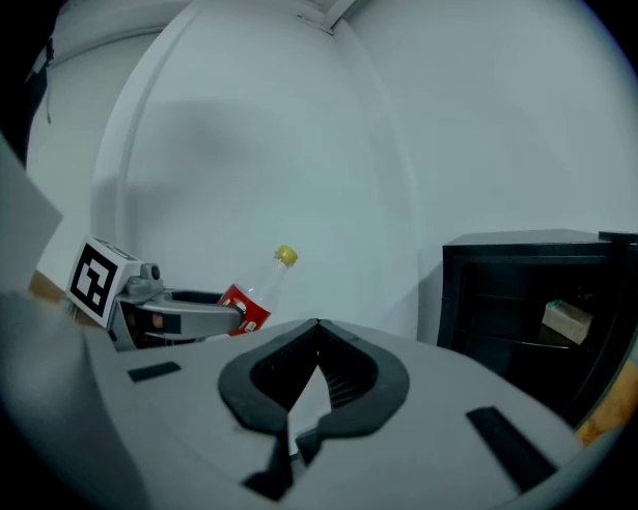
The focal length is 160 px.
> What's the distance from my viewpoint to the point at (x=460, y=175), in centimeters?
About 40.8 cm from the camera.
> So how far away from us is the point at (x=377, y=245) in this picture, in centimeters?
Approximately 65.9 cm.
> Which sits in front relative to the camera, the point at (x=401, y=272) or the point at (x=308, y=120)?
Looks like the point at (x=308, y=120).
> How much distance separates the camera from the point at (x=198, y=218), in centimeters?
33.5 cm from the camera.
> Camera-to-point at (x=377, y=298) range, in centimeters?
Looks like 67.0 cm.
